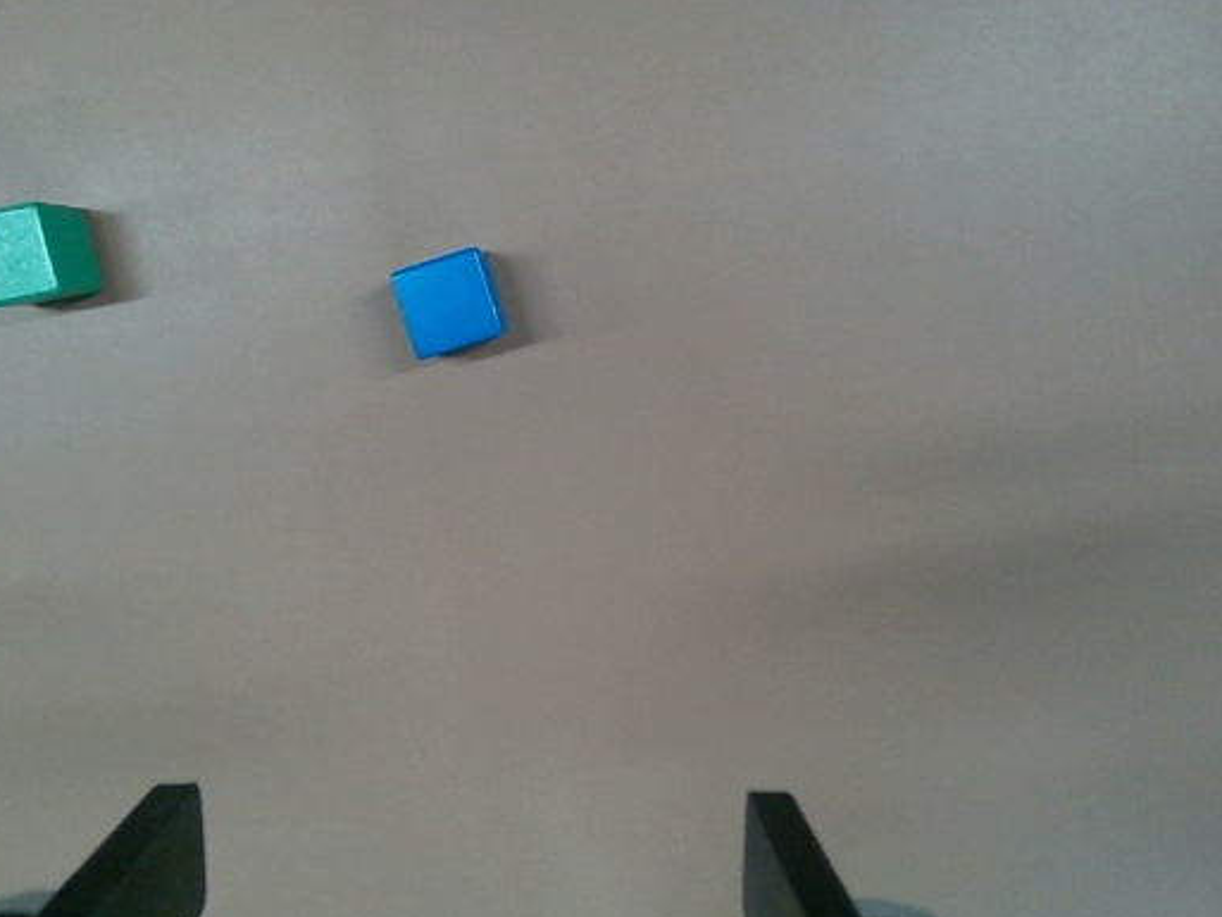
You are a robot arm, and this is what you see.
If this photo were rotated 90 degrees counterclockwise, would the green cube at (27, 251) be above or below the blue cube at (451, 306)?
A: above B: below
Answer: B
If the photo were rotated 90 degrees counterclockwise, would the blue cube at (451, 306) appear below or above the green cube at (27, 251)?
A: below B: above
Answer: B
